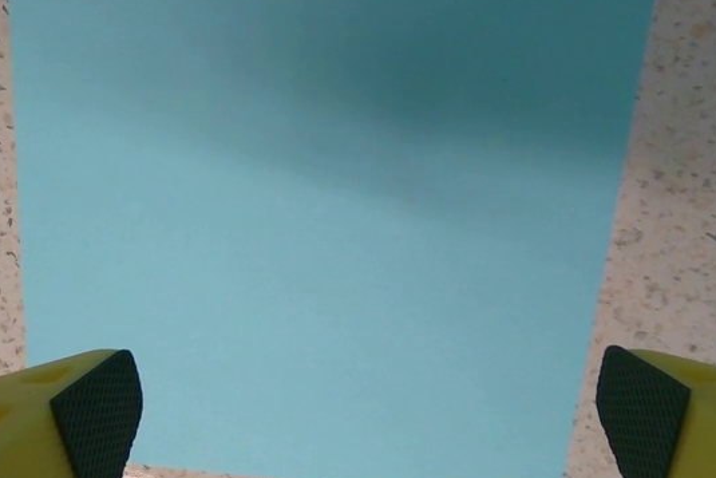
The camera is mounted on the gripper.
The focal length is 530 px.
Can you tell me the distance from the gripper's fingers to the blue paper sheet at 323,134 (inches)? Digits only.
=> 3.3
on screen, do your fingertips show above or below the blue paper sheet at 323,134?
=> below
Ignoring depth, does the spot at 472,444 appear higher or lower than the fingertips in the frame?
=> lower
